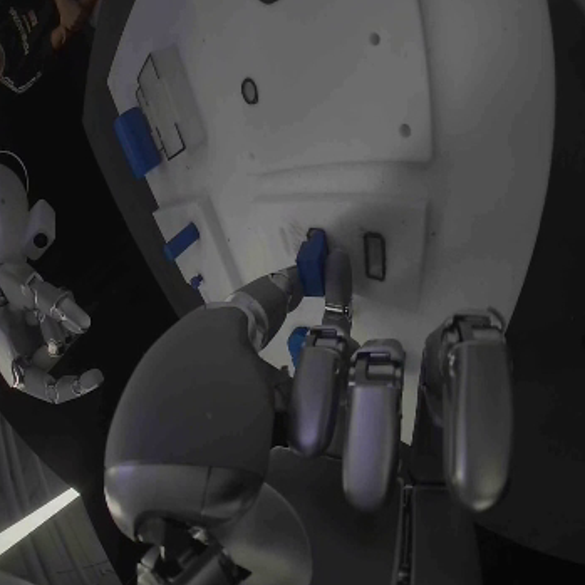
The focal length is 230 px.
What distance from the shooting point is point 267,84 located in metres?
0.101

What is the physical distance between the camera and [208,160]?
173 mm

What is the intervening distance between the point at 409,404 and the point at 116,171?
0.566 m

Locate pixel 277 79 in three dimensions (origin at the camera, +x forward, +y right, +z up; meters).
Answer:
(0.097, -0.007, 0.086)

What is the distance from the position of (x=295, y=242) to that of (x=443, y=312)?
0.099 metres

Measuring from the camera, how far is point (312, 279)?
0.125 meters

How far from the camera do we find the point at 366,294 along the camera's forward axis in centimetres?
13.6

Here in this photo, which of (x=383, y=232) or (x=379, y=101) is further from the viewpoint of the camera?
(x=383, y=232)

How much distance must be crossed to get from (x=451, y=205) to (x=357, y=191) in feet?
0.157

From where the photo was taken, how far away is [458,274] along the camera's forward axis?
0.099m

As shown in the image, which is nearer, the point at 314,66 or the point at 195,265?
the point at 314,66

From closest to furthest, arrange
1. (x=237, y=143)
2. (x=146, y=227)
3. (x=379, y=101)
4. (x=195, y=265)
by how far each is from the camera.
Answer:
(x=379, y=101) → (x=237, y=143) → (x=195, y=265) → (x=146, y=227)

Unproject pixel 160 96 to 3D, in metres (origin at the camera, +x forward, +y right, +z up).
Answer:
(0.136, -0.101, 0.126)

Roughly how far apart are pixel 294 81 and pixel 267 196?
0.069 metres

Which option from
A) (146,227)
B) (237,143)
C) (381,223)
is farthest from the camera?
(146,227)

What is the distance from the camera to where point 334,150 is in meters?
0.102

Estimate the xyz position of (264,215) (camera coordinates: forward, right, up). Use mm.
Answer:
(156, -20, 44)

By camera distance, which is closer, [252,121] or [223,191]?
[252,121]

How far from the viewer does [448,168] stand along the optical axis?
0.263 ft

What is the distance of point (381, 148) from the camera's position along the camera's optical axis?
0.088 meters

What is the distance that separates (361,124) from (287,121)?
0.040 meters

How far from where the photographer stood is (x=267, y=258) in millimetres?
193

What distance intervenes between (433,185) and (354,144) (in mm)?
38
